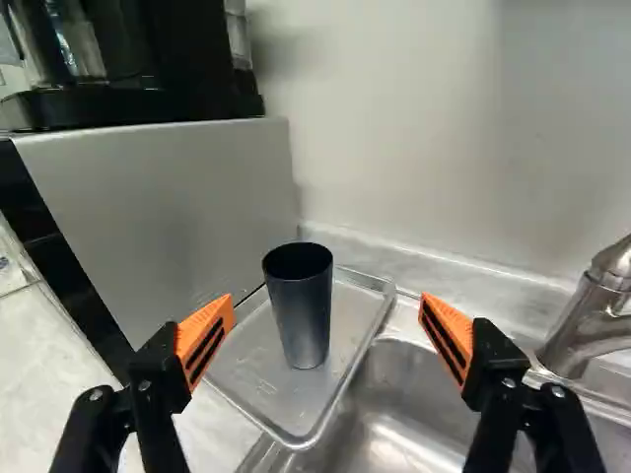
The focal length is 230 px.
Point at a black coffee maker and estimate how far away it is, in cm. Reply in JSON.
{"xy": [138, 60], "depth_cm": 24.6}
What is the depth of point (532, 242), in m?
0.370
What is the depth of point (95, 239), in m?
0.225
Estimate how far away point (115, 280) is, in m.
0.249
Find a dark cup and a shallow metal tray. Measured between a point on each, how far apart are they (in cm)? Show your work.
Dark cup: at (301, 304), depth ≈ 27.4 cm
Shallow metal tray: at (247, 378), depth ≈ 33.7 cm
Difference in the image plane ≈ 14.9 cm
Depth difference = 33.7 − 27.4 = 6.3 cm
Straight-line distance = √(difference in the image plane² + depth difference²) = √(14.9² + 6.3²) = 16.2 cm
